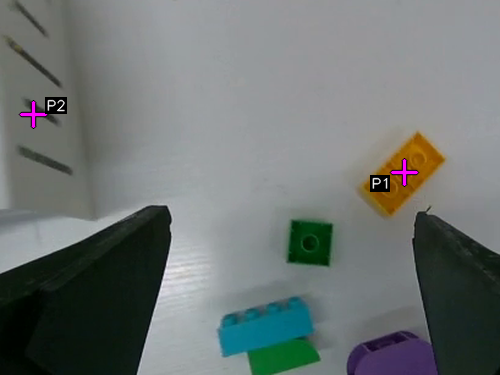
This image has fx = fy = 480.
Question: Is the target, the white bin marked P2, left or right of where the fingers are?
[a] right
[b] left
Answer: b

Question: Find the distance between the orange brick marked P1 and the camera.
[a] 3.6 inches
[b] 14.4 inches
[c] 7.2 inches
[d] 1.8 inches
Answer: b

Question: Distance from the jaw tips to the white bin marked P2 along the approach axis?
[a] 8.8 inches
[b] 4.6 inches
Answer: b

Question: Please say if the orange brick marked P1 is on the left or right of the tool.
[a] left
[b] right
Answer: b

